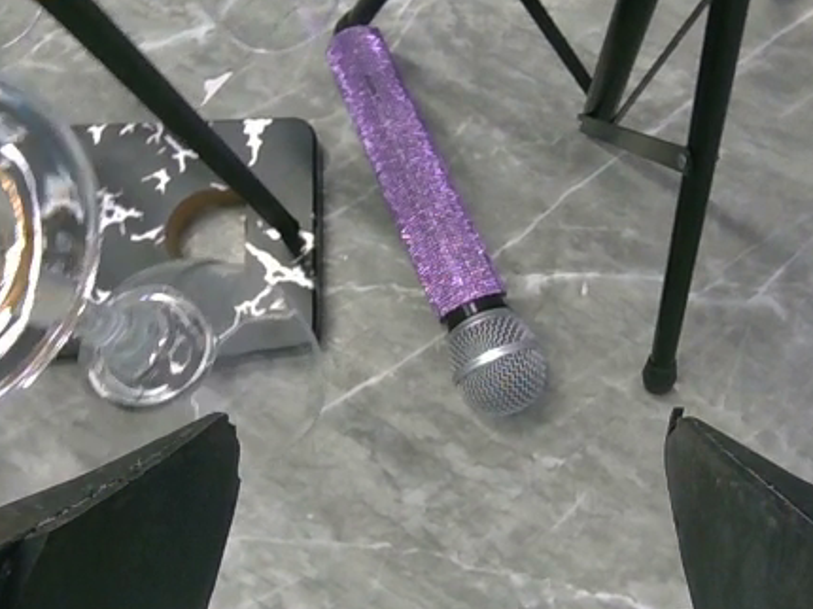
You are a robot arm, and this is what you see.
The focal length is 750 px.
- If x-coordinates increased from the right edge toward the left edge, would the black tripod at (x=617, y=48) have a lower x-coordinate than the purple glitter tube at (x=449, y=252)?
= yes
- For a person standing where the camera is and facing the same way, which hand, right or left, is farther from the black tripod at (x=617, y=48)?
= left
